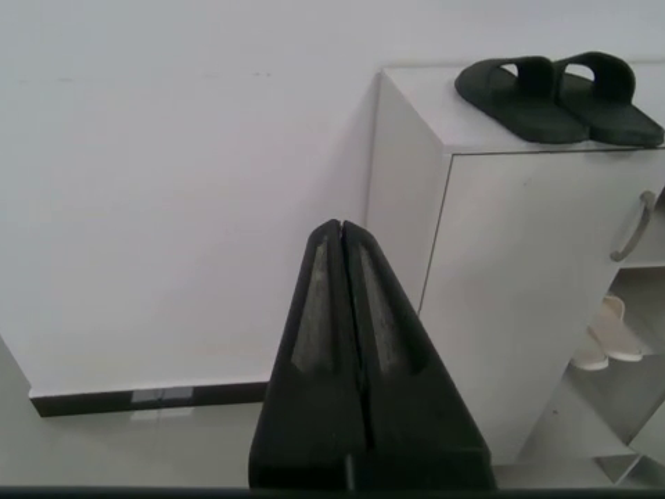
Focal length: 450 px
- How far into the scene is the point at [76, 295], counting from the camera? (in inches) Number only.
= 22.7
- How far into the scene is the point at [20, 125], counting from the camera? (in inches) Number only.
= 17.4
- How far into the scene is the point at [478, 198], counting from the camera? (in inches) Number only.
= 14.4
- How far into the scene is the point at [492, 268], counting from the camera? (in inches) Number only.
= 16.0
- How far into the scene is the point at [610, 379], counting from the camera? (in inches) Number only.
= 26.7
